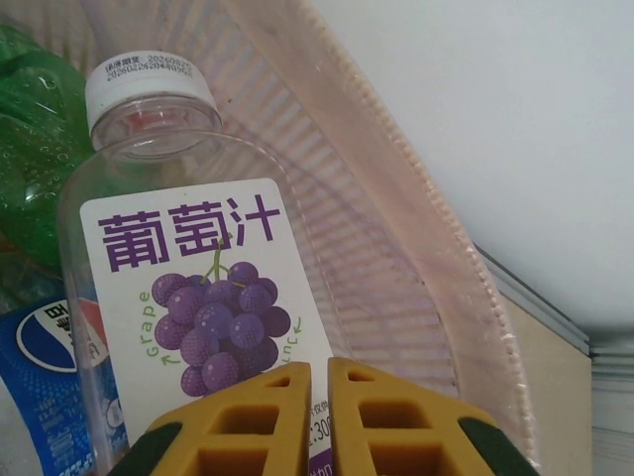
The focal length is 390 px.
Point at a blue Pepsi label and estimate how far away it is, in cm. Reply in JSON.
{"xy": [50, 377], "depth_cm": 10.7}
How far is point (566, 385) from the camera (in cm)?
67.1
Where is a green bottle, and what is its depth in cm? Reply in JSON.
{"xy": [30, 130], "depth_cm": 11.7}
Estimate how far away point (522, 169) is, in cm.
51.4
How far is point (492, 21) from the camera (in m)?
0.37
